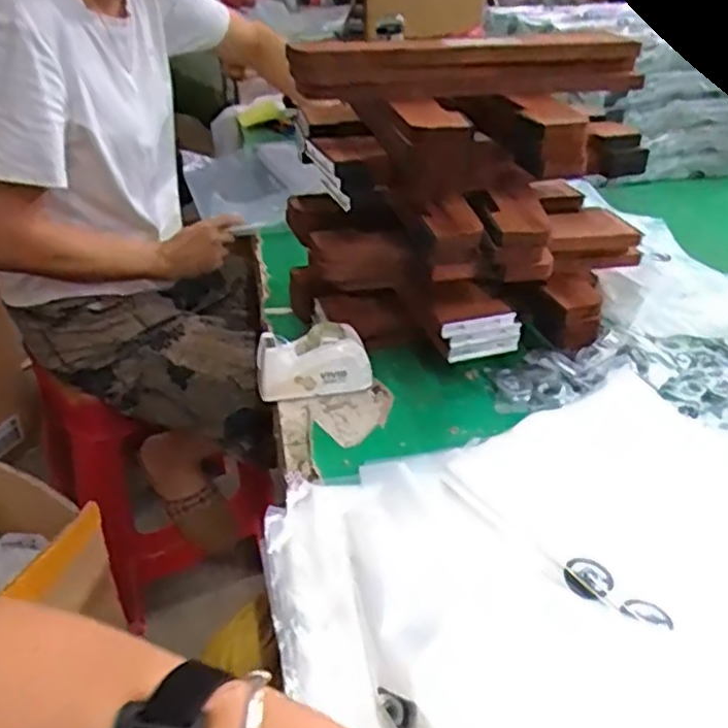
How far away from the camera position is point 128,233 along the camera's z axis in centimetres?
109.5

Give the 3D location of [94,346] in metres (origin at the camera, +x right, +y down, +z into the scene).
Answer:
(-0.408, -0.026, 1.119)

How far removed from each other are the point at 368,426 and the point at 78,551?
0.939ft

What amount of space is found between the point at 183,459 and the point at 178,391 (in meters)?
0.21

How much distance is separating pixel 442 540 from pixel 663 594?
15.7 cm

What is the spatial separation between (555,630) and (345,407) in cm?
33.1

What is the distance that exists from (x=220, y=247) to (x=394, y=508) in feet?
2.13

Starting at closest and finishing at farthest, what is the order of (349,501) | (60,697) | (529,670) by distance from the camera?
(60,697) → (529,670) → (349,501)

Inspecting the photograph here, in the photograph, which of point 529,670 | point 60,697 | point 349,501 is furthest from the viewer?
point 349,501

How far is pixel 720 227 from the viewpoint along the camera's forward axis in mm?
1197

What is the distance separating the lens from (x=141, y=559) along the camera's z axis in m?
1.29

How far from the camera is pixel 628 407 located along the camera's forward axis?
2.388 feet

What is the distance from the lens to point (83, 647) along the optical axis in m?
0.31

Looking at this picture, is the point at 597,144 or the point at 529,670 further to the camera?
the point at 597,144

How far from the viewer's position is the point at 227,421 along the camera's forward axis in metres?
1.12

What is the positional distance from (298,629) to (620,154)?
61.5cm

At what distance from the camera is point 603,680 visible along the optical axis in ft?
1.51

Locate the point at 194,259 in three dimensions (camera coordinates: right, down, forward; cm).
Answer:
(-25.3, -15.6, 110.1)

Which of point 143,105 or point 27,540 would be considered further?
point 143,105

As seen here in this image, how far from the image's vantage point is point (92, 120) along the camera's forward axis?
3.157 feet

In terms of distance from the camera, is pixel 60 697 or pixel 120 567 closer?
pixel 60 697

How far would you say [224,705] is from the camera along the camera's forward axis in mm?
294

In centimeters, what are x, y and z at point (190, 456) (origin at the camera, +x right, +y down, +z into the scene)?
(-29.0, 15.4, 123.3)
